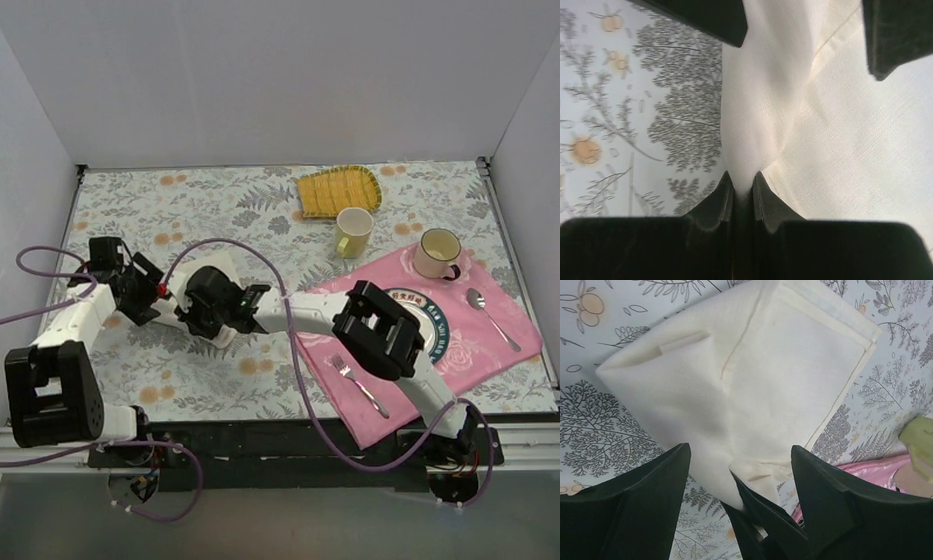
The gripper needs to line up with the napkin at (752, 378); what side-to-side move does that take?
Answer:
Roughly 1.0 centimeters to the right for the napkin at (752, 378).
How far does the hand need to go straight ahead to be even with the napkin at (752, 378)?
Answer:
7.2 centimeters in the pointing direction.
